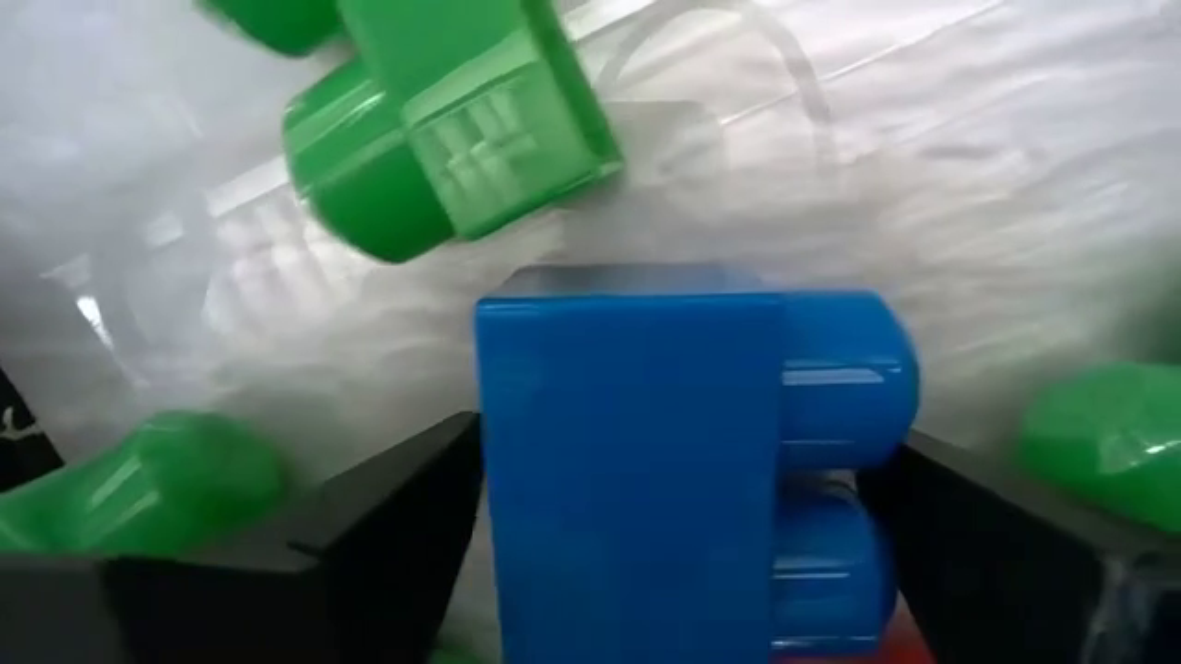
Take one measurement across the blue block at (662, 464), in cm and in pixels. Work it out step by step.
True size: about 5.5 cm
Edges: (486, 464), (877, 464)
Apparent size = 877 - 486 = 391 px
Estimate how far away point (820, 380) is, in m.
0.079
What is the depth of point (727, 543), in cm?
7.9
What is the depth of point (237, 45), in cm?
9.7
